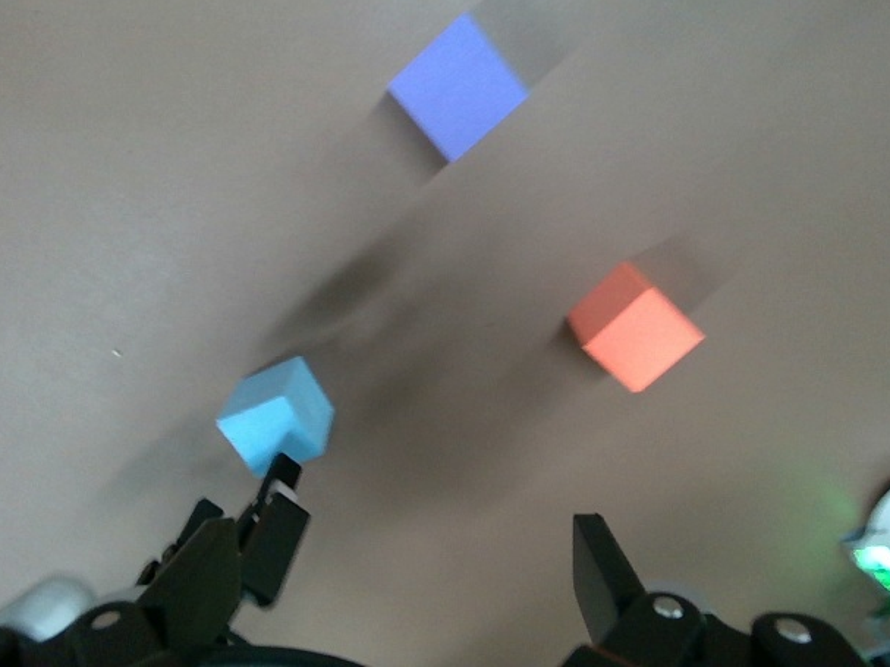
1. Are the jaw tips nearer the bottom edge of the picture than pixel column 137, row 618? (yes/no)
No.
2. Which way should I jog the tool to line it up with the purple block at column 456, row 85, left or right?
right
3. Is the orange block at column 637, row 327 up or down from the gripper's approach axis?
up
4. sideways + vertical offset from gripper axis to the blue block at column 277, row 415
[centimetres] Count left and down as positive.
(+10.4, +3.7)
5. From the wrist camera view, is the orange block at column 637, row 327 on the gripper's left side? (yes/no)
No.
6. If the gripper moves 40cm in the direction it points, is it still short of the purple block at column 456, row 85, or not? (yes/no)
No.
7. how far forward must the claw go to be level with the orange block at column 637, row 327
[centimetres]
24.0
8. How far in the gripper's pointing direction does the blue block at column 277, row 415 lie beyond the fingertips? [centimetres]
23.4
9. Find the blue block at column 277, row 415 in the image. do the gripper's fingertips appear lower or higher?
Lower.
